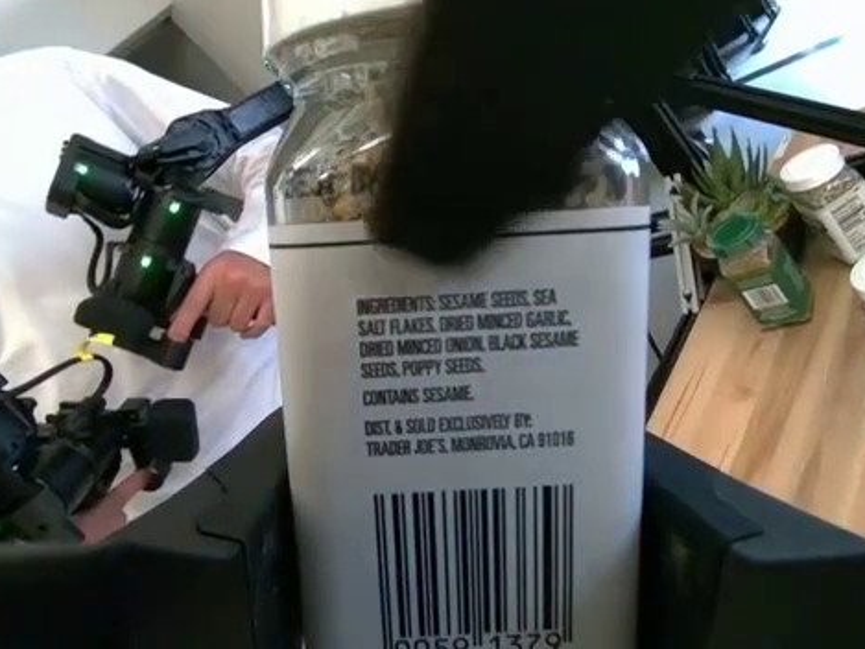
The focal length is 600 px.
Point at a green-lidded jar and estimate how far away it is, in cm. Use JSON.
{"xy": [757, 264], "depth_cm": 50.9}
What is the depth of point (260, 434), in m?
0.087
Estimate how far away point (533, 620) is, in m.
0.066
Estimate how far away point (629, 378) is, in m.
0.062
